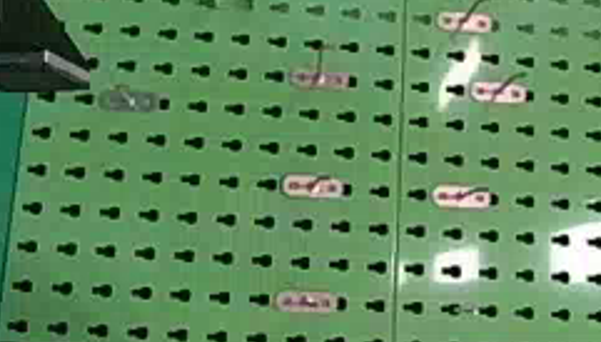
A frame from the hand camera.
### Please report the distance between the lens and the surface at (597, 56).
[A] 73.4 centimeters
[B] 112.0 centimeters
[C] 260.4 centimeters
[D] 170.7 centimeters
[A] 73.4 centimeters

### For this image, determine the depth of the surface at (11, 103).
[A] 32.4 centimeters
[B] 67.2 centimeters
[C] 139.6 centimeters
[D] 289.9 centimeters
[B] 67.2 centimeters

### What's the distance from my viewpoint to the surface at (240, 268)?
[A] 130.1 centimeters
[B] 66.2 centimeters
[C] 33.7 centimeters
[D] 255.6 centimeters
[B] 66.2 centimeters

